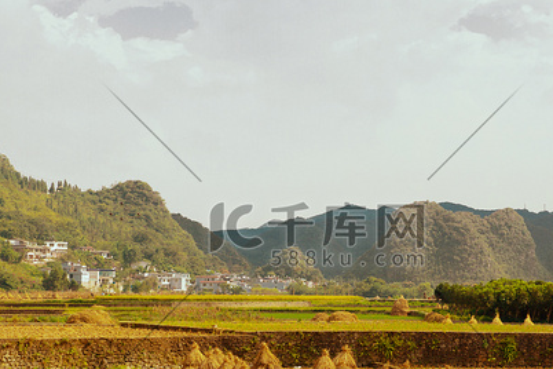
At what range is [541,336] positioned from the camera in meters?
32.5

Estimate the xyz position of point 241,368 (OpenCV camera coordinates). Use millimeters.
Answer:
(-953, 5010, 21970)

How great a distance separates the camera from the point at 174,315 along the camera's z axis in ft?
157

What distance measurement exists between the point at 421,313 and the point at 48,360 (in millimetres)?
37072

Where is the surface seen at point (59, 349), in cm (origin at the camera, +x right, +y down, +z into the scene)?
(-816, 622, 3077)

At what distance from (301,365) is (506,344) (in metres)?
8.39

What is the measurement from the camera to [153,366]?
31.8 meters

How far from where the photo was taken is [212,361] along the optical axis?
25.9 metres

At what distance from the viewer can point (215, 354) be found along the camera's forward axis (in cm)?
2645

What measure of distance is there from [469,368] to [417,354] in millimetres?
2149

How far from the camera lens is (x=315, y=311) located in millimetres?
60011

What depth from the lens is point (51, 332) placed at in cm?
3398

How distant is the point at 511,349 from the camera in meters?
32.3

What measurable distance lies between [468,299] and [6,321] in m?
34.8

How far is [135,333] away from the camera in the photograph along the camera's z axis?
33.6 meters

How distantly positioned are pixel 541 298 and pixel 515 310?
252 centimetres

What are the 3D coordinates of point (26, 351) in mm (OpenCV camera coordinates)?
(-9202, 6189, 30162)
